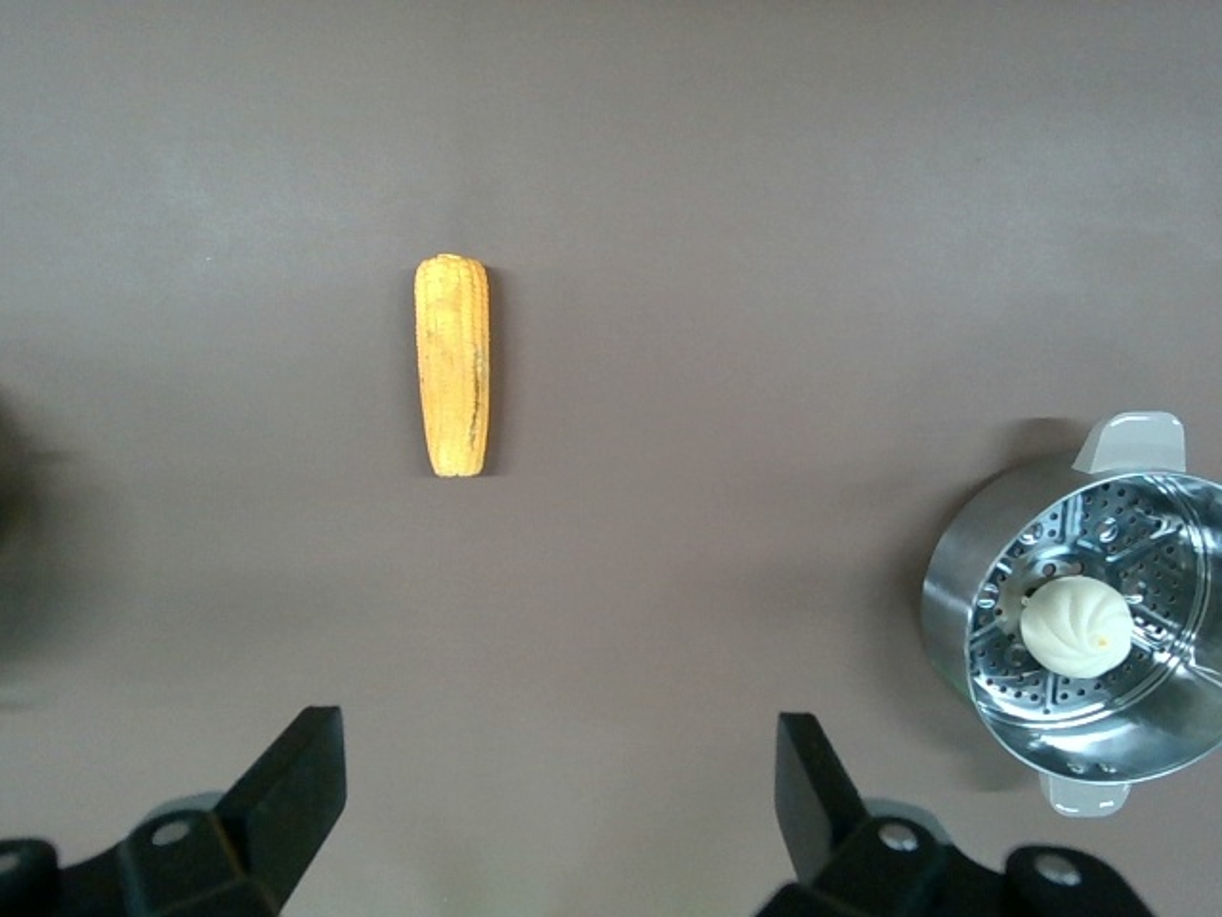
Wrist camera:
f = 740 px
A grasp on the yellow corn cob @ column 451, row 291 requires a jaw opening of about 4.7 cm.
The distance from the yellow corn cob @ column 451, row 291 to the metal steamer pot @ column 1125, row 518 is 53.3 cm.
